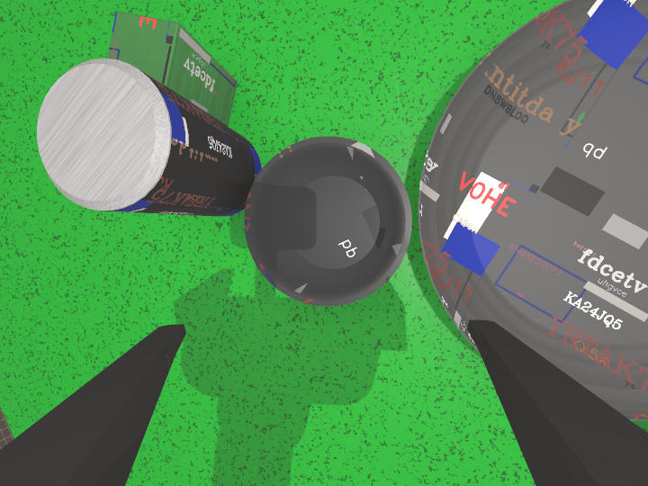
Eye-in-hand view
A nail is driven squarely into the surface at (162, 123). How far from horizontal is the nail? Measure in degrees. 45
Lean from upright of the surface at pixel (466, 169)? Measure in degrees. 64
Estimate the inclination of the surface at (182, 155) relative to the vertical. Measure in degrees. 0
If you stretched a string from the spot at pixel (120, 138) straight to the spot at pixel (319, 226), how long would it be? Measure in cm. 14.0
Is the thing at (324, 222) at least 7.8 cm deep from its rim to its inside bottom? nope
